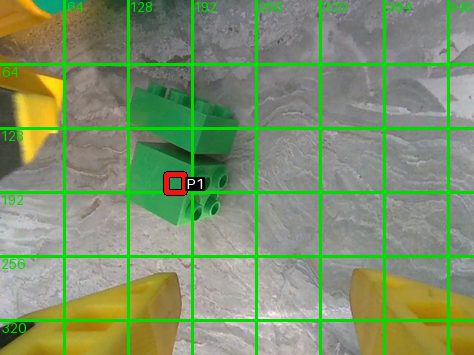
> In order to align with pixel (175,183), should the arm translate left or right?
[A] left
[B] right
A
